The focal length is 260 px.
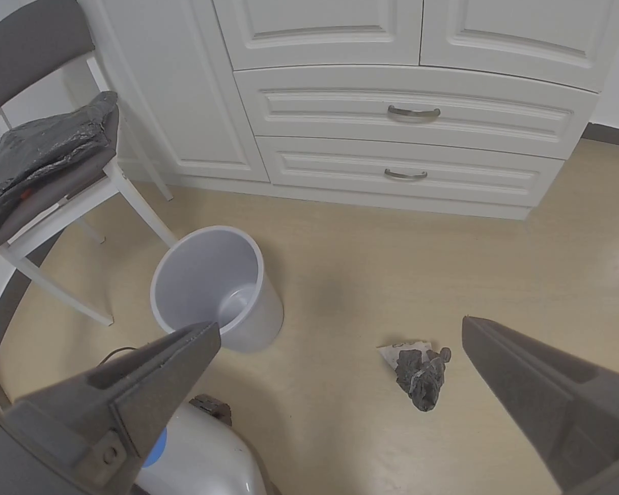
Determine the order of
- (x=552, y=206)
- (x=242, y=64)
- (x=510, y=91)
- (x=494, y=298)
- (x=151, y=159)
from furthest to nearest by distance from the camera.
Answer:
(x=151, y=159) > (x=552, y=206) > (x=494, y=298) > (x=242, y=64) > (x=510, y=91)

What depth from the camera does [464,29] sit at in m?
0.297

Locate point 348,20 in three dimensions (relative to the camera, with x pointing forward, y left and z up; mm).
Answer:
(345, -63, 392)

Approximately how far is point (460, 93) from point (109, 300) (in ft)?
3.676

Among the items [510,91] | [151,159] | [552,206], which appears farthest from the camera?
[151,159]

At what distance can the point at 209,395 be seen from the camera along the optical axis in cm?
58.5

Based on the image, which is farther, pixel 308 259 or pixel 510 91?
pixel 308 259

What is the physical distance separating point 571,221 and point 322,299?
84.0cm

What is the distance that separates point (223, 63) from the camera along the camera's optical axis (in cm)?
47.9

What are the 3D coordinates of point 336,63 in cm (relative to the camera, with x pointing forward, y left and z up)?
(42.7, -4.8, 35.3)

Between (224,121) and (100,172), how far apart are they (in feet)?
1.117

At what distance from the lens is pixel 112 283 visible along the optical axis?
2.589 feet

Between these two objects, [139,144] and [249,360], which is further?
[139,144]

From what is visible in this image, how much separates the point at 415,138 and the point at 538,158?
0.312 metres

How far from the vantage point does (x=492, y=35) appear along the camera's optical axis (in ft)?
0.939

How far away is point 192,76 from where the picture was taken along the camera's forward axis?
0.525 m

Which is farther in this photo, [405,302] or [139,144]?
[139,144]

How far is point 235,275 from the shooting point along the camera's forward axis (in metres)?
0.662

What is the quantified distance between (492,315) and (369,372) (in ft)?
1.076

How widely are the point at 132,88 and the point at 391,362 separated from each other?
3.217 ft

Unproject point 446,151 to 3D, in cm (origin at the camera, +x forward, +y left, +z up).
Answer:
(52.6, -31.7, 21.3)

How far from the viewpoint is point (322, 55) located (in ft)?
1.372

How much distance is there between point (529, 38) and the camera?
0.861 ft
